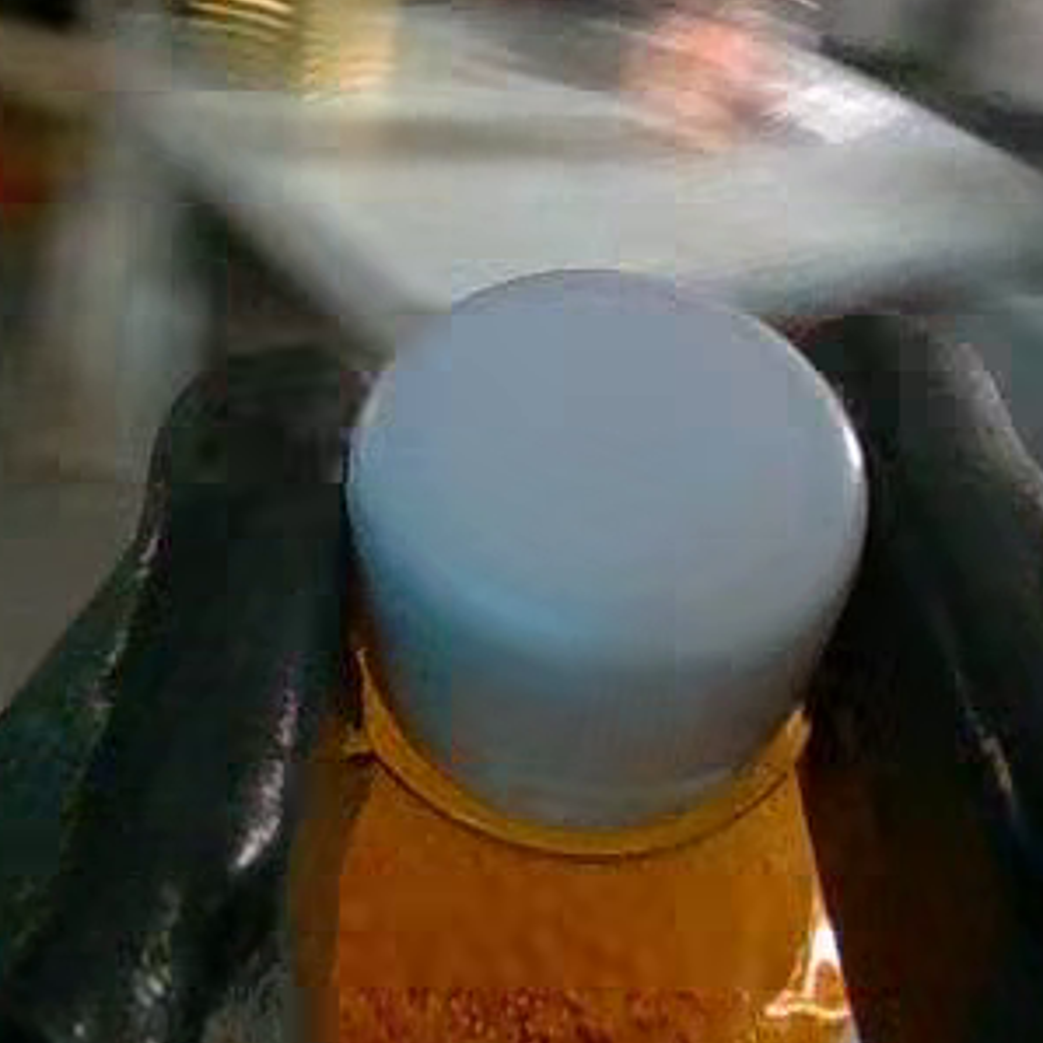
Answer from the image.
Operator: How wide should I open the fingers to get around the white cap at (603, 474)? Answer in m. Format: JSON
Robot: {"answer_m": 0.026}
